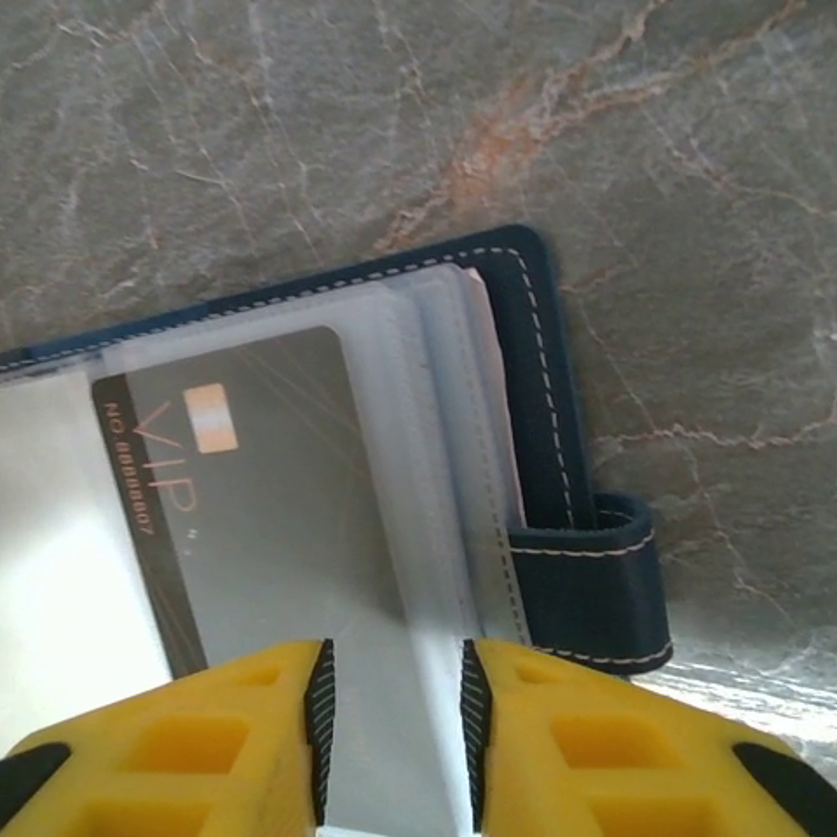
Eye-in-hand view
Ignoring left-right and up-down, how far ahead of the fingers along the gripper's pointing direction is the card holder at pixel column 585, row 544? About 0.6cm along the axis.
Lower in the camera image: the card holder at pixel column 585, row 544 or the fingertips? In the camera image, the fingertips appear lower than the card holder at pixel column 585, row 544.
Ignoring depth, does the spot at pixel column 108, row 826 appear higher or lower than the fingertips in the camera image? The spot at pixel column 108, row 826 is lower in the camera image.
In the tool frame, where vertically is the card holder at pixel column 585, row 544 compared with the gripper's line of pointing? 1.7cm up relative to the gripper axis.
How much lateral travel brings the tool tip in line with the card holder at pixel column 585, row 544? Something like 2.5cm right.
